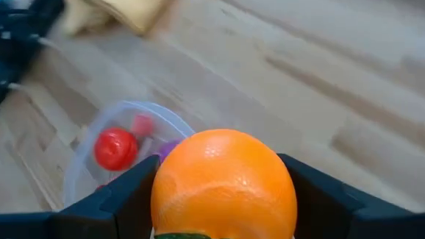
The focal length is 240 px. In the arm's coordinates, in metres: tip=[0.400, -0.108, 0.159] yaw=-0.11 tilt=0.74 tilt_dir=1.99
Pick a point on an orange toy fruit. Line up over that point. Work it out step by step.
Orange toy fruit: at (223, 190)
Going straight down, the gripper lands at: (221, 165)
Offset right in the picture ≈ 0.012 m
Offset up in the picture ≈ -0.011 m
Picture right, in the arm's axes = (cos(yaw), sin(yaw)) = (cos(-0.11), sin(-0.11)) = (0.994, -0.110)
Picture up, in the arm's axes = (-sin(yaw), cos(yaw)) = (0.110, 0.994)
Move = offset right · picture right + offset up · picture up = 0.012 · (0.994, -0.110) + (-0.011) · (0.110, 0.994) = (0.011, -0.012) m
New position = tip + move = (0.400, -0.108) + (0.011, -0.012) = (0.411, -0.120) m
Length of the move = √(0.011² + (-0.012)²) = 0.016 m
Lined up to begin with (within 0.02 m)? 0.016 < 0.02, so yes
